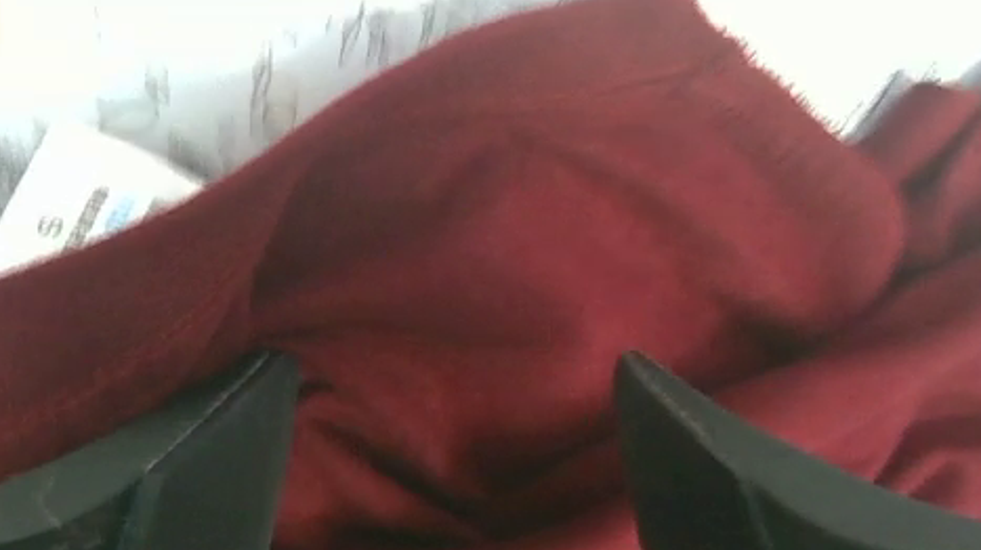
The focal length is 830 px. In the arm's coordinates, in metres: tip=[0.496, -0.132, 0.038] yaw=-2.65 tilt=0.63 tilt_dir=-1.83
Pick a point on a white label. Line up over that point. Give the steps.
White label: at (89, 183)
Where the gripper would land: (429, 346)
Error right in the image: about -0.052 m
Error up in the image: about 0.036 m
Image right, in the arm's axes = (cos(yaw), sin(yaw)) = (cos(-2.65), sin(-2.65)) = (-0.882, -0.472)
Image up, in the arm's axes = (-sin(yaw), cos(yaw)) = (0.472, -0.882)
Move = error right * image right + error up * image up = -0.052 * (-0.882, -0.472) + 0.036 * (0.472, -0.882) = (0.063, -0.007) m
Target = tip + move = (0.496, -0.132) + (0.063, -0.007) = (0.559, -0.139) m
Length of the move = sqrt(0.063^2 + (-0.007)^2) = 0.063 m
Already lined up (within 0.02 m)? 0.063 >= 0.02, so no
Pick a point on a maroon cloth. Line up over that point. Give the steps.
Maroon cloth: at (580, 185)
Where the gripper would land: (429, 346)
Error right in the image: about 0.031 m
Error up in the image: about 0.028 m
Image right, in the arm's axes = (cos(yaw), sin(yaw)) = (cos(-2.65), sin(-2.65)) = (-0.882, -0.472)
Image up, in the arm's axes = (-sin(yaw), cos(yaw)) = (0.472, -0.882)
Move = error right * image right + error up * image up = 0.031 * (-0.882, -0.472) + 0.028 * (0.472, -0.882) = (-0.014, -0.039) m
Target = tip + move = (0.496, -0.132) + (-0.014, -0.039) = (0.482, -0.171) m
Length of the move = sqrt((-0.014)^2 + (-0.039)^2) = 0.041 m
Already lined up (within 0.02 m)? 0.041 >= 0.02, so no
